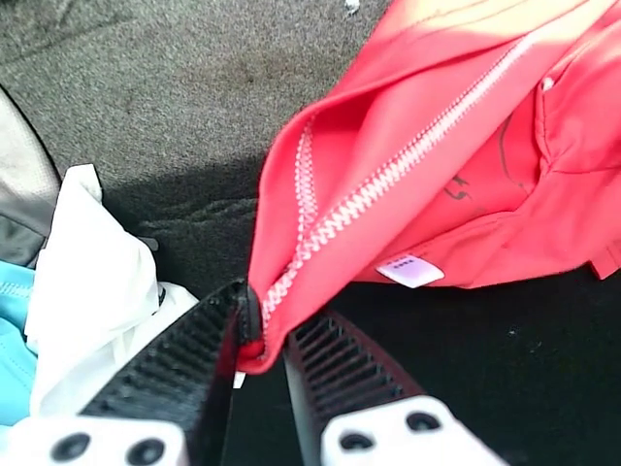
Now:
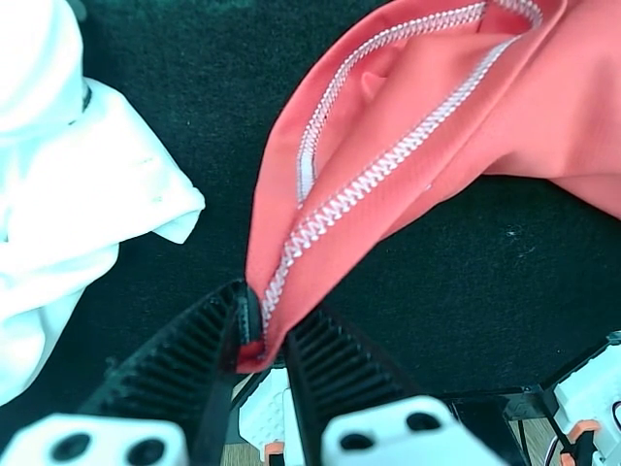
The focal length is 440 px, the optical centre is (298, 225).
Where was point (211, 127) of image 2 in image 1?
hidden
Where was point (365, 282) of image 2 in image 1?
hidden
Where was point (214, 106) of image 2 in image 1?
hidden
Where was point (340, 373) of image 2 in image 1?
on the gripper
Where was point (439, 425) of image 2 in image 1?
on the gripper
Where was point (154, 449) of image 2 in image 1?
on the gripper
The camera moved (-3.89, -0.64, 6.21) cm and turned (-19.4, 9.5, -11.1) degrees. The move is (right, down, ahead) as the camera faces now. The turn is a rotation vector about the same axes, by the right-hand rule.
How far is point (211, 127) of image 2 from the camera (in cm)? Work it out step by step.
Same point in image 1: hidden, so can't triangulate
Estimated depth: about 18.9 cm
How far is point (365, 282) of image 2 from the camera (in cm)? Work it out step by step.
Same point in image 1: hidden, so can't triangulate
Estimated depth: about 23.8 cm
